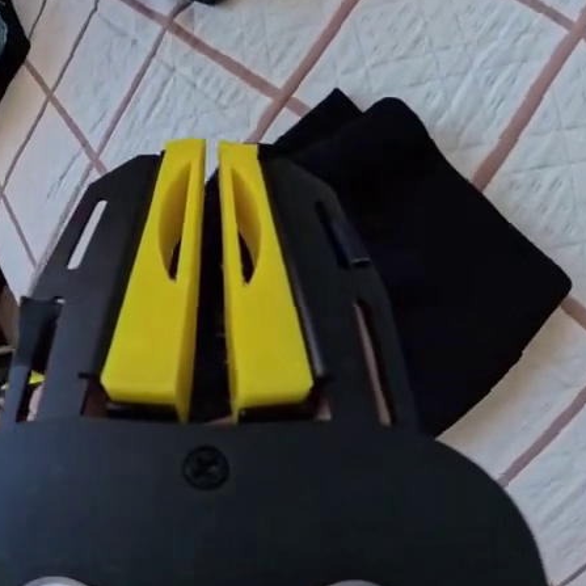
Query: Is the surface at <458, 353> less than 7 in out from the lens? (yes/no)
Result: no
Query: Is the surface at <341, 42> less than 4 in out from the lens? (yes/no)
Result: no
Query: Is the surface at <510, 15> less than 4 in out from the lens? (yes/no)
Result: no
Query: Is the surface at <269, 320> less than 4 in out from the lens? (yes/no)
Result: yes
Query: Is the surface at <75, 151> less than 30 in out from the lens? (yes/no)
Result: yes
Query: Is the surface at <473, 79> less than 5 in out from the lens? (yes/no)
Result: no
